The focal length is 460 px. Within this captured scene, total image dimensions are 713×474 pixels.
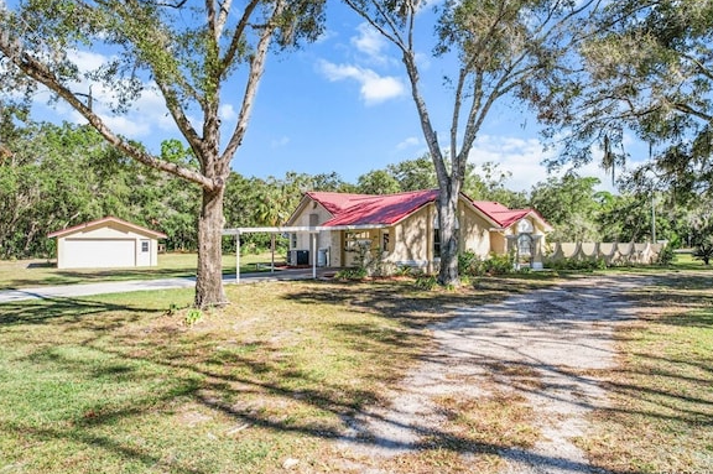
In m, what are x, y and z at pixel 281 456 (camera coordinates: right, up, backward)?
(-0.63, -1.85, -3.95)

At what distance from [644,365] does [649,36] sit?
1026 centimetres

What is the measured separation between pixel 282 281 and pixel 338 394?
43.0 ft

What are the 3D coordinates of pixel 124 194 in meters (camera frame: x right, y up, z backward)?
(-18.13, 3.29, -36.05)

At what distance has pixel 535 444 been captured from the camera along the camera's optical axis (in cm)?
408

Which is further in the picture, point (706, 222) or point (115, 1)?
point (706, 222)

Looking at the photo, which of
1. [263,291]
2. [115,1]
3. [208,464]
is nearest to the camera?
[208,464]

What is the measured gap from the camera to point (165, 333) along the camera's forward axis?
902 cm

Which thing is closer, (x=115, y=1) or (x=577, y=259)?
(x=115, y=1)

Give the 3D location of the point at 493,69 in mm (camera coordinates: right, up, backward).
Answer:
(4542, 5547, -15262)

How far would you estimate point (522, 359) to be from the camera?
6.99m

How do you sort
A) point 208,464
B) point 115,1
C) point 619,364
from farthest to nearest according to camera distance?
point 115,1 → point 619,364 → point 208,464

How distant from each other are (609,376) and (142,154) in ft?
29.0

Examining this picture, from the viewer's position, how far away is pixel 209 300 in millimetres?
10648

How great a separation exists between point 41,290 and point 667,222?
43868mm

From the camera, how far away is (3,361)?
7085mm

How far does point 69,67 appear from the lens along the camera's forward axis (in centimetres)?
815

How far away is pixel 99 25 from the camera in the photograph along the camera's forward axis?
7.75 metres

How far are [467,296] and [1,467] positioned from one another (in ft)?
40.0

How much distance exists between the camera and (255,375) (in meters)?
6.32

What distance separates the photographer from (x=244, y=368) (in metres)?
6.69

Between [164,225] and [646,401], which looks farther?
[164,225]

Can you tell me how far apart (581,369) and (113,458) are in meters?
5.72
